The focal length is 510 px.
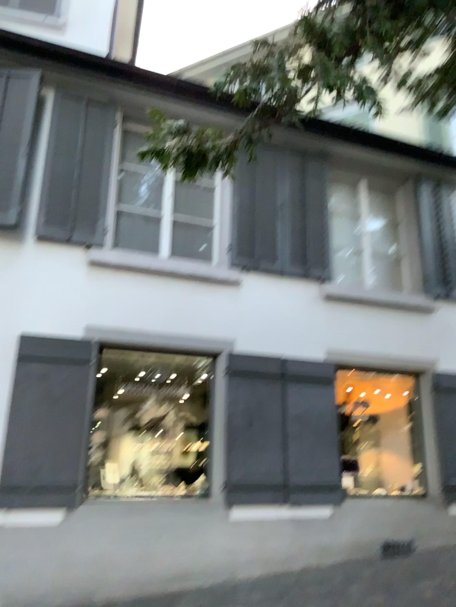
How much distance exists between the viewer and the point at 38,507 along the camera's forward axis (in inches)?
162

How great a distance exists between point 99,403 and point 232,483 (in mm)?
1451

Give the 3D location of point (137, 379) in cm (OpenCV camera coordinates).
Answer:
(-84, 78, 478)

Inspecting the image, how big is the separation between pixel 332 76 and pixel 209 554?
180 inches

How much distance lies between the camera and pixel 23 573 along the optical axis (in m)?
3.96

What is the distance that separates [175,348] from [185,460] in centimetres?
105

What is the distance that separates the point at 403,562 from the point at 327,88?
457cm

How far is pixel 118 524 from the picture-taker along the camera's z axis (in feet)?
14.4

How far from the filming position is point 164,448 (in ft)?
15.3

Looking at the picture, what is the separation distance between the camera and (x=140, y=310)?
16.0 ft

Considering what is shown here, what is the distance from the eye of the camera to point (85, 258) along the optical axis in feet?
15.9

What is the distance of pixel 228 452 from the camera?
4.77 metres

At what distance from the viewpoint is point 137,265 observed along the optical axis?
4.94 m

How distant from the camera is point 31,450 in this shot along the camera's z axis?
4.22 m

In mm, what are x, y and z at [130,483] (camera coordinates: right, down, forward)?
(-851, 1651, 4477)

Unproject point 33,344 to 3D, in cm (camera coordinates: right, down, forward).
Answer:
(-170, 41, 445)
